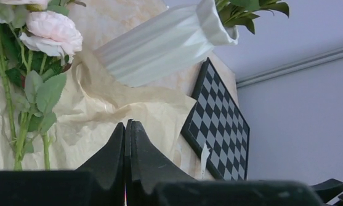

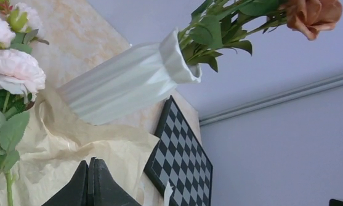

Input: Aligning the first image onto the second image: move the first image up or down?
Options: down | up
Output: down
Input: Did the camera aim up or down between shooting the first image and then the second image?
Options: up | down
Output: up
